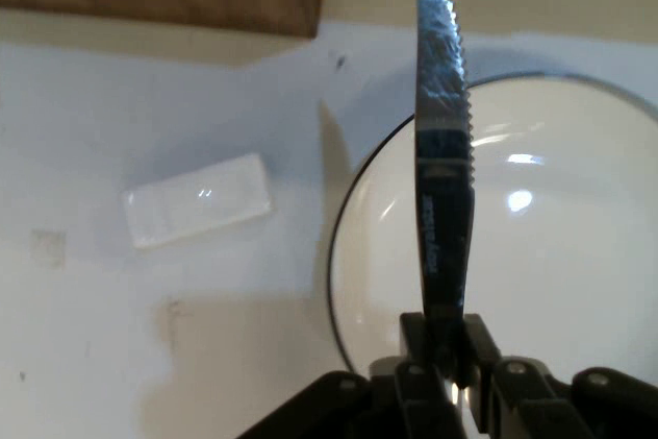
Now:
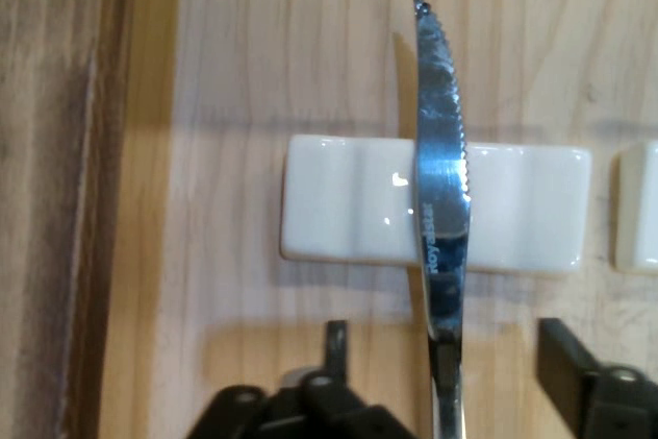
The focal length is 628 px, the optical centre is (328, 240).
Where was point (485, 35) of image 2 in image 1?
out of view
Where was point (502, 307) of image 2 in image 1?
out of view
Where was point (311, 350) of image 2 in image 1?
out of view
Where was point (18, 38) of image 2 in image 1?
out of view
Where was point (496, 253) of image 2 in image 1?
out of view
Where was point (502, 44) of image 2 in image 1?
out of view
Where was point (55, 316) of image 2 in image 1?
out of view
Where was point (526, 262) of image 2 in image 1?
out of view
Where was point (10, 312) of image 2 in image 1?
out of view
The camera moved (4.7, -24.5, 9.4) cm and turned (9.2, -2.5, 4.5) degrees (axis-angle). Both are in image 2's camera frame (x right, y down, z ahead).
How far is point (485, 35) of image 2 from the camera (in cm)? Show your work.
Same point in image 1: out of view, so can't triangulate
Depth ≈ 24.1 cm
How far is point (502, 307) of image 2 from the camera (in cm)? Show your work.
Same point in image 1: out of view, so can't triangulate
Depth ≈ 23.1 cm
